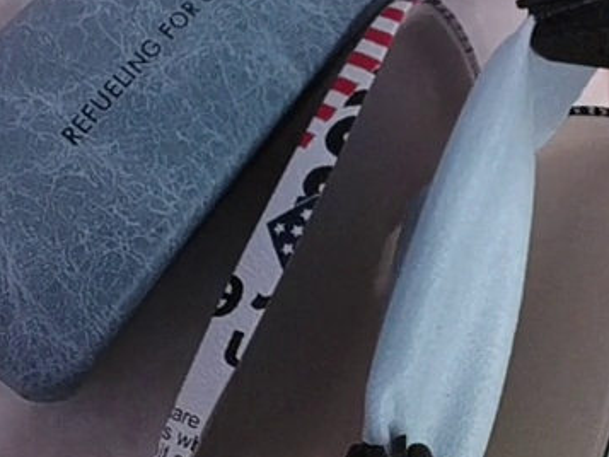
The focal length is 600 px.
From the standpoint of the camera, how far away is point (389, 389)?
3.83 inches

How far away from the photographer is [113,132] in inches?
4.97

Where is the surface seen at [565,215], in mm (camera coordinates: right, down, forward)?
(71, -3, 155)

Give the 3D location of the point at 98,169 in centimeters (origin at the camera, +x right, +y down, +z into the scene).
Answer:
(-4.4, -1.2, 12.4)

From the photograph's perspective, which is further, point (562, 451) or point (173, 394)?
point (173, 394)

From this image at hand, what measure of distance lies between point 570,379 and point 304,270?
0.07 m

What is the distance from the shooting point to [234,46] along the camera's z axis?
5.45 inches

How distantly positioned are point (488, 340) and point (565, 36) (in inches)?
2.48

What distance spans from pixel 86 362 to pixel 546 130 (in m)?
0.11

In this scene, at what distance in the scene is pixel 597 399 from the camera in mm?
125

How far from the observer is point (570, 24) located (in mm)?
108

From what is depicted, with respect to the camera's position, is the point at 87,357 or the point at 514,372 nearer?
the point at 87,357

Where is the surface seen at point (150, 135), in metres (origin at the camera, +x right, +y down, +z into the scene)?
(-0.034, -0.020, 0.129)

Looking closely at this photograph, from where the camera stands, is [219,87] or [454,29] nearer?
[219,87]

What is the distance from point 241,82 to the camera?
0.448ft

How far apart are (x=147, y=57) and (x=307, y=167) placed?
0.05 metres

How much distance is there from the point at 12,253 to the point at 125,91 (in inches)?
1.70

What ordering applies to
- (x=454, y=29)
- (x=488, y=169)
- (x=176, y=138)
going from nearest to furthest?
(x=488, y=169) → (x=176, y=138) → (x=454, y=29)

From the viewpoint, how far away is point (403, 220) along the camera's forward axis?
142mm

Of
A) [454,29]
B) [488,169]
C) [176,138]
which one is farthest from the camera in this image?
[454,29]

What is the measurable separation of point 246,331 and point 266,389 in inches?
0.52

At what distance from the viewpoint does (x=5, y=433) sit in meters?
0.14

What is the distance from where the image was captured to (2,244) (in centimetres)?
11.5
